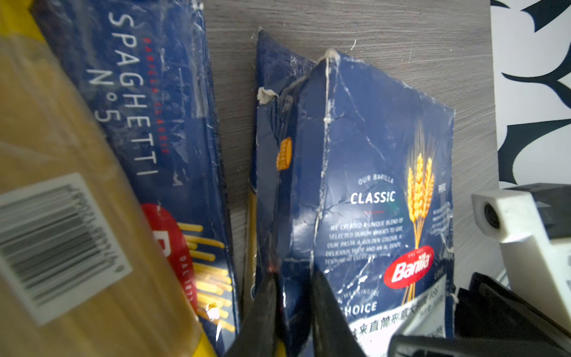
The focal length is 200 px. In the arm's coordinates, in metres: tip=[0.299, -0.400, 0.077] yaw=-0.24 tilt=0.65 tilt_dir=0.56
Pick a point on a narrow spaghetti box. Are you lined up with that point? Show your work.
Narrow spaghetti box: at (155, 108)
Going straight down, the gripper lands at: (250, 244)
Offset right in the image ≈ -0.056 m
Offset up in the image ≈ 0.080 m
Image right, in the arm's axes = (cos(yaw), sin(yaw)) = (cos(-0.24), sin(-0.24)) = (0.971, -0.238)
Image up, in the arm's axes = (-sin(yaw), cos(yaw)) = (0.238, 0.971)
Move = offset right × image right + offset up × image up = -0.056 × (0.971, -0.238) + 0.080 × (0.238, 0.971) = (-0.035, 0.091) m
Goal = tip + move = (0.299, -0.400) + (-0.035, 0.091) = (0.264, -0.309) m
Distance to move = √((-0.035)² + 0.091²) = 0.097 m
Lined up (within 0.02 m)? 0.097 ≥ 0.02, so no
